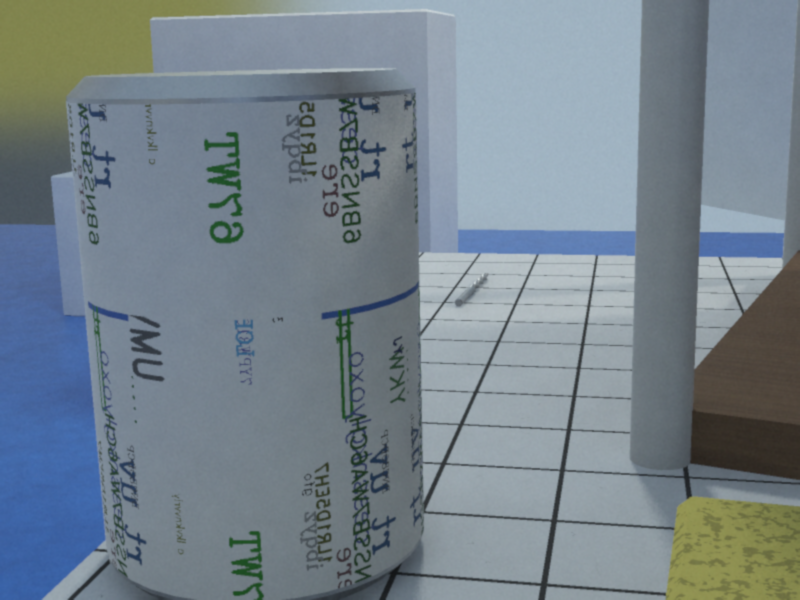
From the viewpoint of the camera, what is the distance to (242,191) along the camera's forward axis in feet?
0.657

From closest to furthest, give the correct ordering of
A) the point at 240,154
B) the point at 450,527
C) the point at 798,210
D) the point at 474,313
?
the point at 240,154
the point at 450,527
the point at 474,313
the point at 798,210

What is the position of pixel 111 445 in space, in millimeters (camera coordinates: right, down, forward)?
(-61, 31, 226)

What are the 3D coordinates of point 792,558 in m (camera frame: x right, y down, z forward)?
(0.061, 0.040, 0.166)

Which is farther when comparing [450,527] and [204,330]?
[450,527]

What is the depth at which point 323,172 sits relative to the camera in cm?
20.4

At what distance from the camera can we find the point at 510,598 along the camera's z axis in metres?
0.228

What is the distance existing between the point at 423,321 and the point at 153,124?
0.904 ft

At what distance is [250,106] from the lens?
0.197m

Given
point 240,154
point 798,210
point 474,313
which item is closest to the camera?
point 240,154

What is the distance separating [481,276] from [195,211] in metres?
0.351

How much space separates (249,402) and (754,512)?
0.311ft

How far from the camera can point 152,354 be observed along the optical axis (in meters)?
0.211

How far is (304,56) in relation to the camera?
1994 millimetres

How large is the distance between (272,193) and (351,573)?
0.268ft

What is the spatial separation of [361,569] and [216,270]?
7.1 centimetres

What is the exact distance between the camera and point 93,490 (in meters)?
1.992

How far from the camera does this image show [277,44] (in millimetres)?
1999

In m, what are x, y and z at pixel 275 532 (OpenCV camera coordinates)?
(-0.025, 0.047, 0.216)

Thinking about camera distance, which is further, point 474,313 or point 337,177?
point 474,313

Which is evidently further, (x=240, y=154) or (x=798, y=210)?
(x=798, y=210)

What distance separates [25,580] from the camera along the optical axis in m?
1.652

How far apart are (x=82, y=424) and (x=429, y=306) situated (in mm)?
2012
